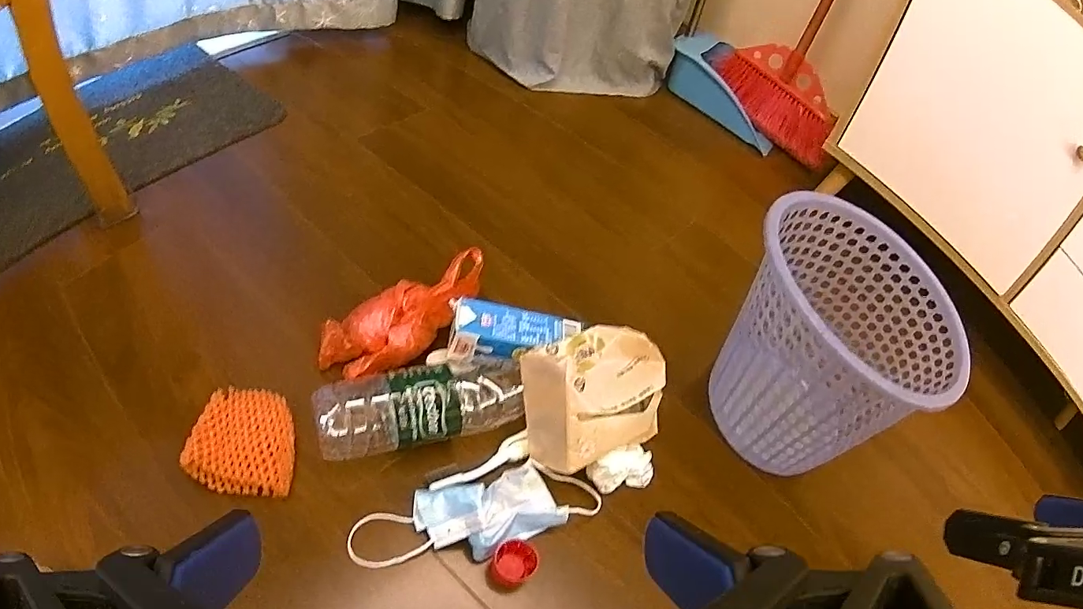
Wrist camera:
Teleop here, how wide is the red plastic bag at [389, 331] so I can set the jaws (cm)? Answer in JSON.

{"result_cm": 6.9}

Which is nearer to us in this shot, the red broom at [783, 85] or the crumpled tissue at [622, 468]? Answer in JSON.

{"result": "crumpled tissue"}

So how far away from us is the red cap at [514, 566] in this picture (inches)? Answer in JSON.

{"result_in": 18.5}

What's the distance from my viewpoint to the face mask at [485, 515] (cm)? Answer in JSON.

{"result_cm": 46.3}

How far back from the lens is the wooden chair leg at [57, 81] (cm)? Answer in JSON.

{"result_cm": 45.1}

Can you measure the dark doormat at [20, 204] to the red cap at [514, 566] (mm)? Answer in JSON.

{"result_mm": 768}

